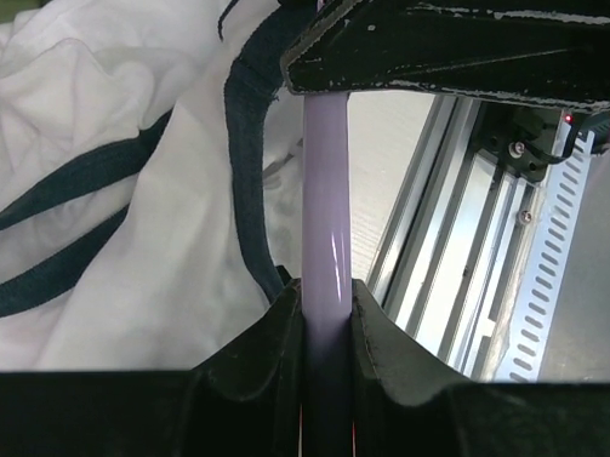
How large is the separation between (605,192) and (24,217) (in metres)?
0.435

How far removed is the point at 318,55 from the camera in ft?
0.383

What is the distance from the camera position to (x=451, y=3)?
102mm

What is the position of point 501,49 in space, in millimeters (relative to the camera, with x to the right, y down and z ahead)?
(47, -43, 111)

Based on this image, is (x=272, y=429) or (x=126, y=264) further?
(x=126, y=264)

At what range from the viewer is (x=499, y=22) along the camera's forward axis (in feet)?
0.343

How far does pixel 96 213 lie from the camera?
0.209 meters

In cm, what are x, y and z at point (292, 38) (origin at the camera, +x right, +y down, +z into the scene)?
(-0.4, -5.8, 14.4)

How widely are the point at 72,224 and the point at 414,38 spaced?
0.165 meters

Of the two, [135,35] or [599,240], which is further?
[599,240]

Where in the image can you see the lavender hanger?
(326, 194)

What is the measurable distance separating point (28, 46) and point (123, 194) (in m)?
0.088

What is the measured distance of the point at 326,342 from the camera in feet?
0.368

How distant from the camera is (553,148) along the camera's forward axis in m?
0.382

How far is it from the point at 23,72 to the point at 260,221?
12.6 centimetres

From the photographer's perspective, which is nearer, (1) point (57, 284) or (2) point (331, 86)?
(2) point (331, 86)

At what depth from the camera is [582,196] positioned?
39.5cm

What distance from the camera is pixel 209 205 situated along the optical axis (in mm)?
200
